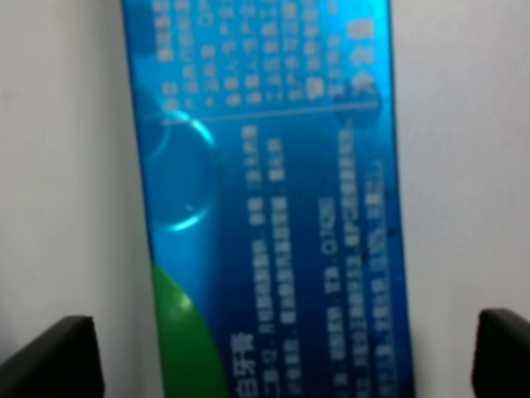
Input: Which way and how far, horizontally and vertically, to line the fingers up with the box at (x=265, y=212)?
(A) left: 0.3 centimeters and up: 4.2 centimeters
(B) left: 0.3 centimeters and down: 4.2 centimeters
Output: (A) left: 0.3 centimeters and up: 4.2 centimeters
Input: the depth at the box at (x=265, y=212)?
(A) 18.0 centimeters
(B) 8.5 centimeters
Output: (B) 8.5 centimeters
